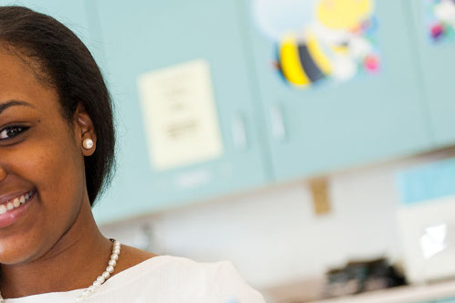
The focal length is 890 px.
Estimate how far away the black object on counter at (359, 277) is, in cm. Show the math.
Edges: (322, 294), (406, 278)
Actual size ~ 23.6 cm
Size in pixels = sqrt((406 - 322)**2 + (294 - 278)**2) = 86 px
Depth = focal length * actual size / size in pixels = 890 * 23.6 / 86 = 244.2 cm
